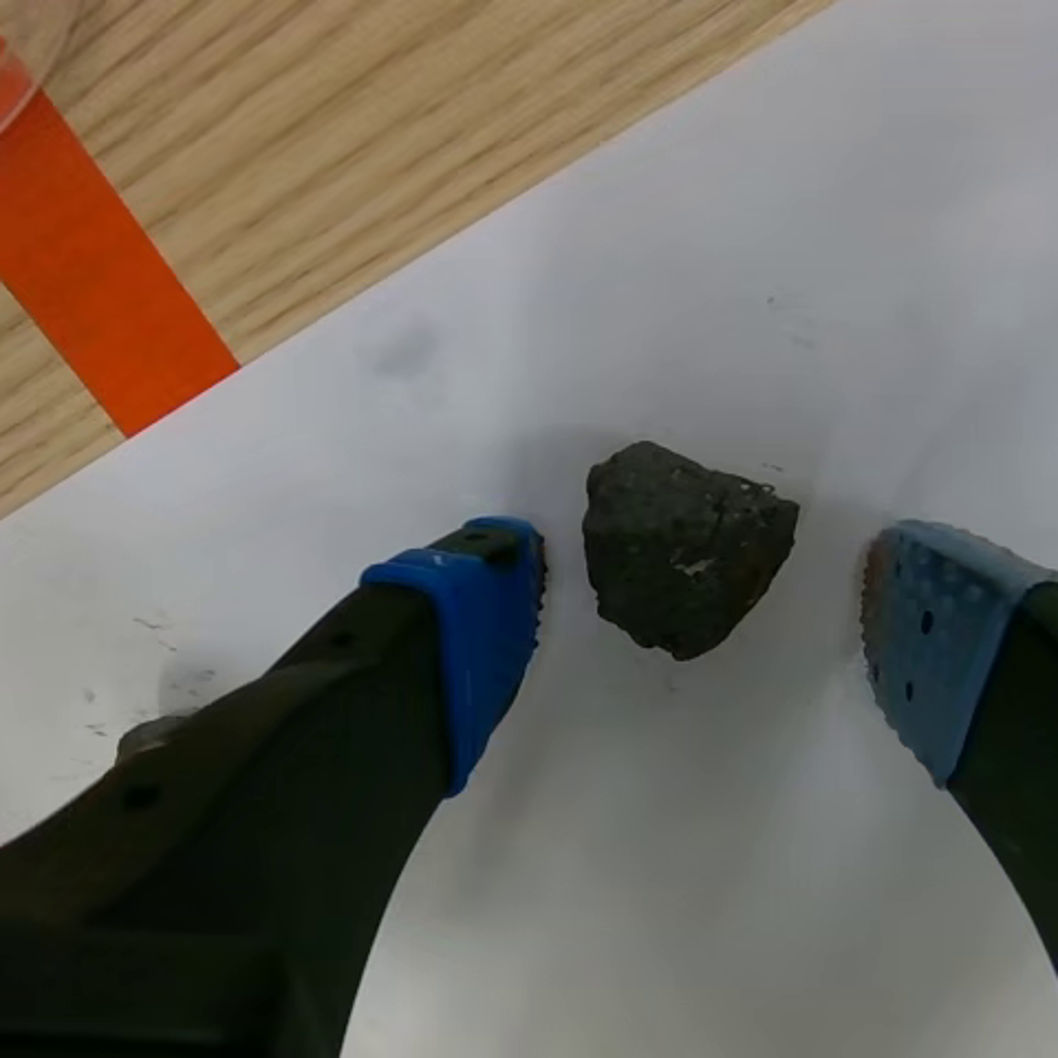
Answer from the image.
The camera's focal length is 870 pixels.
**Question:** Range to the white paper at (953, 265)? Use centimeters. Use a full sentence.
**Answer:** The range from the camera to the white paper at (953, 265) is 10 cm.

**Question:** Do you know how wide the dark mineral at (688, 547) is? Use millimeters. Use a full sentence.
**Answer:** The real-world width of the dark mineral at (688, 547) is close to 24 mm.

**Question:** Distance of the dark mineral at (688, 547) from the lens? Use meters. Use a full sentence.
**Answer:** Along the camera's viewing axis, the dark mineral at (688, 547) is 0.10 m out.

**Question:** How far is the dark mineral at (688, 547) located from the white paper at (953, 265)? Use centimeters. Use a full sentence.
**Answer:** The distance separating the dark mineral at (688, 547) and the white paper at (953, 265) is roughly 5 cm.

